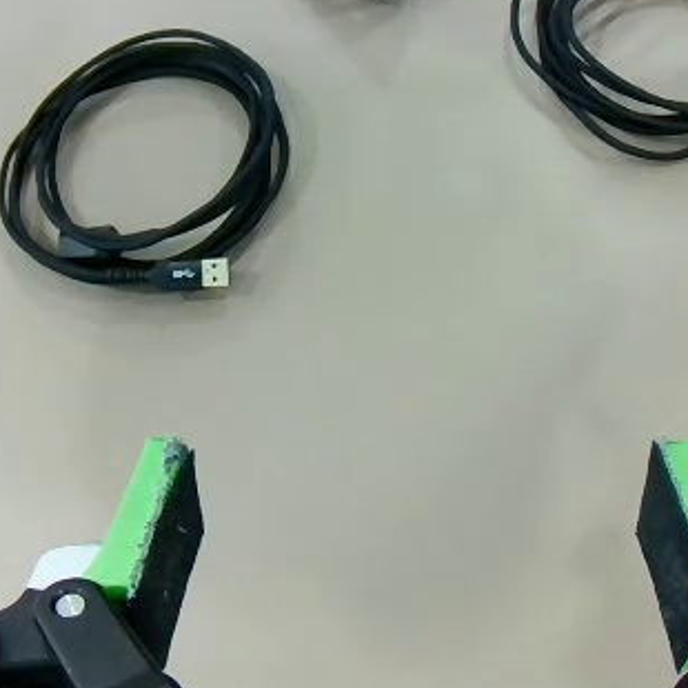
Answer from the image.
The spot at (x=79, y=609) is 23 cm above the table.
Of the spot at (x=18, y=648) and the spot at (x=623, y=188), the spot at (x=18, y=648) is higher.
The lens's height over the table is 33 cm.
